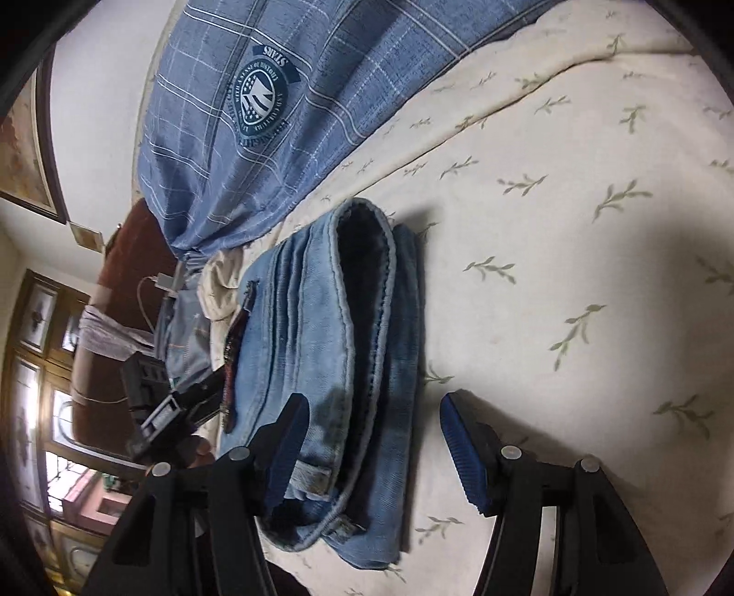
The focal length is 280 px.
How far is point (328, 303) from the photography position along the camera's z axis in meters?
0.133

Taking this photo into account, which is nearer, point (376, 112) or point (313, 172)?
point (376, 112)

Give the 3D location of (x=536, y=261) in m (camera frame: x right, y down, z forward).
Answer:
(0.067, -0.025, 0.099)

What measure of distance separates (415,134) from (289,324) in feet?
0.600

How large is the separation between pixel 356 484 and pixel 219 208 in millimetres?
498

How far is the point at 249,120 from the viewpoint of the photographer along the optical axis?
29.8cm

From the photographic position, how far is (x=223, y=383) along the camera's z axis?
241 millimetres

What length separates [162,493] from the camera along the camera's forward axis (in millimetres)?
51

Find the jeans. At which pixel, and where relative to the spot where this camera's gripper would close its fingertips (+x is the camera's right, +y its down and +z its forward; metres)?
(330, 358), offset (-0.020, -0.020, -0.001)

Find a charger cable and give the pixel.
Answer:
(166, 281)

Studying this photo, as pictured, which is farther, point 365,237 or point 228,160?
point 228,160

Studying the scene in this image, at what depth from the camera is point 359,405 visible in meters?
0.120

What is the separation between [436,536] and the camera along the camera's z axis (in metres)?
0.102

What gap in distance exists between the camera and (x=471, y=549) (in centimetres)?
8.7

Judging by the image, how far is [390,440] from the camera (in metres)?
0.120

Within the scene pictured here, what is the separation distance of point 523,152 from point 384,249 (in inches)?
3.66

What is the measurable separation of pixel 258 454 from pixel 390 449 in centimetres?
6.3

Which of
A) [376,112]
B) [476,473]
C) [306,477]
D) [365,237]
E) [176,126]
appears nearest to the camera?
[476,473]

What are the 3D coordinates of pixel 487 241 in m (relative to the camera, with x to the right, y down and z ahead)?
(0.055, -0.039, 0.123)
